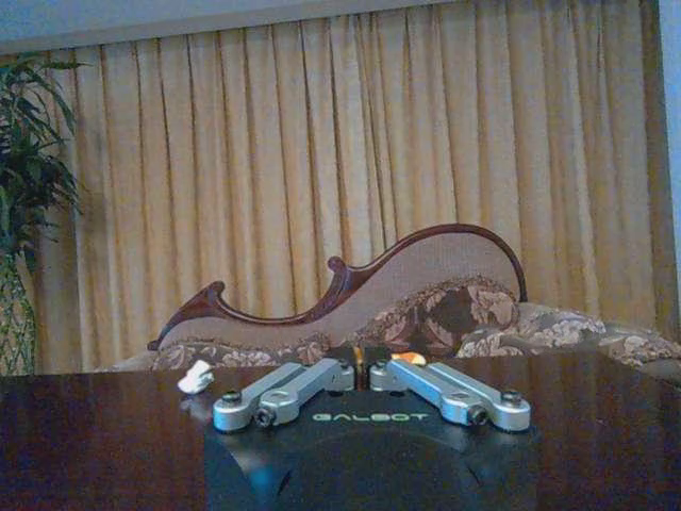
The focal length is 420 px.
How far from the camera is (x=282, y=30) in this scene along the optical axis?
240.8cm

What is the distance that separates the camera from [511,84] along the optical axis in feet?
7.569

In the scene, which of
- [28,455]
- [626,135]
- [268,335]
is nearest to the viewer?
[28,455]

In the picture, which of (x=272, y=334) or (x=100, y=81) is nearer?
(x=272, y=334)

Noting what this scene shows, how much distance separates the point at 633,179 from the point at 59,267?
338.1cm

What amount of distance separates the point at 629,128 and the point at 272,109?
6.493ft

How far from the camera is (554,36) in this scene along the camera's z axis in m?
2.300

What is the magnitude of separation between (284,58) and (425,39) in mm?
811

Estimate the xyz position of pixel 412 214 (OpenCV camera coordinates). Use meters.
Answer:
(0.438, -0.251, 2.396)

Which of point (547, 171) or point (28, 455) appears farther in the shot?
point (547, 171)

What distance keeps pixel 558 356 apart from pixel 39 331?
2.881 m

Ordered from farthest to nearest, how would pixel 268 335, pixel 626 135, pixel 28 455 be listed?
pixel 626 135 > pixel 268 335 > pixel 28 455

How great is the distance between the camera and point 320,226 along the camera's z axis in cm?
239.3

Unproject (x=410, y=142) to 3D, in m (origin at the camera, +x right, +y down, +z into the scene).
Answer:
(0.423, -0.662, 2.373)

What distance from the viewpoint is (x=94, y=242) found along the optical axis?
8.304 ft

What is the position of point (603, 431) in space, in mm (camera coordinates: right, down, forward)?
(255, 165, 393)

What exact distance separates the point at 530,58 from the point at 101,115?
8.295ft

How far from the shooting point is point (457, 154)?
2344mm

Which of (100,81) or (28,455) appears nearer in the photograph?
(28,455)

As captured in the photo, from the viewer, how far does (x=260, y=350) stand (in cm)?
169.5

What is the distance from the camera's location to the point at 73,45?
244.9 cm

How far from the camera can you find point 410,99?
7.786 feet

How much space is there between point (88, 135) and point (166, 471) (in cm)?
270.6
